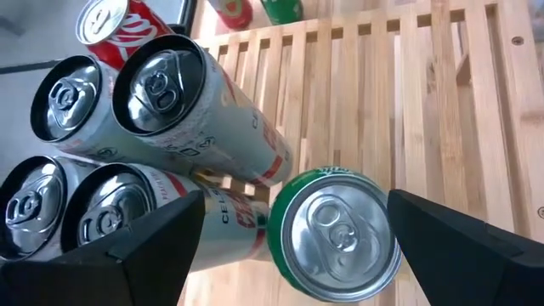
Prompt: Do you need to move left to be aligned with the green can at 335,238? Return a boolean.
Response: False

